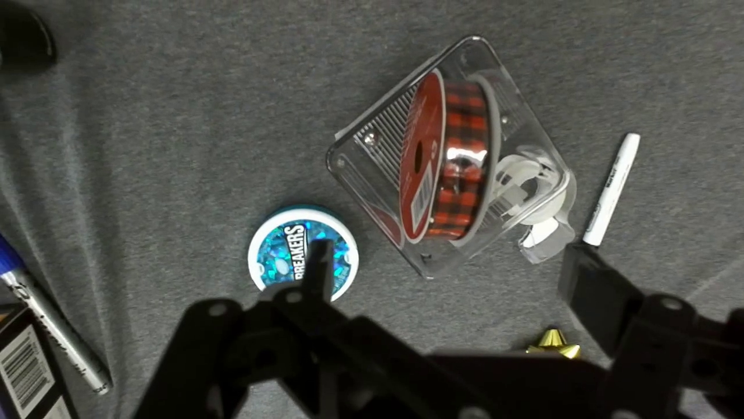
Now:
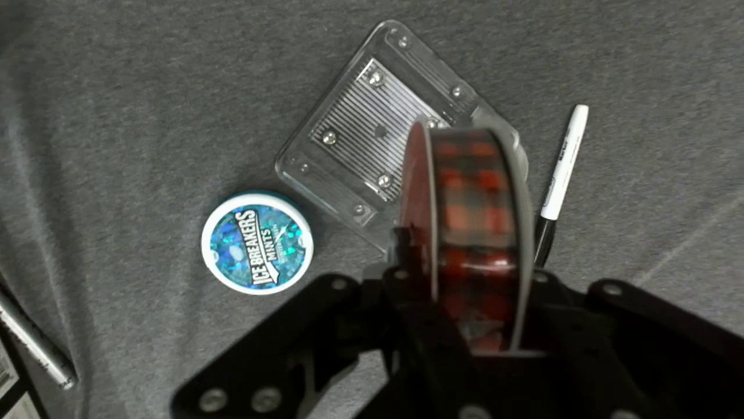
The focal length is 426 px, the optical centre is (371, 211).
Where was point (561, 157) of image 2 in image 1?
[609, 184]
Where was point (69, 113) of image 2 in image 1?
[124, 120]
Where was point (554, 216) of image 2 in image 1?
[597, 242]
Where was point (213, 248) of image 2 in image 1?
[259, 261]
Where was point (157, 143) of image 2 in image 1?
[209, 153]
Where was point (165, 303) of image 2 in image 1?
hidden
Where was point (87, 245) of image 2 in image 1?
[131, 251]
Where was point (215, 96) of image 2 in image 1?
[270, 109]
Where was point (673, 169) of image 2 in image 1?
[717, 199]
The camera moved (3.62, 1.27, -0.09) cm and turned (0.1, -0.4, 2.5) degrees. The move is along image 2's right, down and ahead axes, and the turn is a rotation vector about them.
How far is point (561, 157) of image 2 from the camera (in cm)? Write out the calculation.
Match in image 1: (609, 184)
Lens distortion: small
Without the rotation = (609, 184) rotated by (-0.1, 0.4, -2.5) degrees = (611, 174)
Disparity in x = 611 - 561 = 50 px
Pixels from centre = 611 - 371 = 240 px
Depth = (focal length * move right - pixels from centre * move ahead) / disparity = (426 * 3.62 - 240 * (-0.09)) / 50 = (1542.12 - (-21.6)) / 50 = 1563.72 / 50 = 31.3 cm
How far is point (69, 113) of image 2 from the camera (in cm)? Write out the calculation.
Match in image 1: (124, 120)
Lens distortion: small
Without the rotation = (124, 120) rotated by (-0.1, 0.4, -2.5) degrees = (124, 132)
Disparity in x = 124 - 69 = 55 px
Pixels from centre = 124 - 371 = -247 px
Depth = (focal length * move right - pixels from centre * move ahead) / disparity = (426 * 3.62 - (-247) * (-0.09)) / 55 = (1542.12 - 22.23) / 55 = 1519.89 / 55 = 27.6 cm
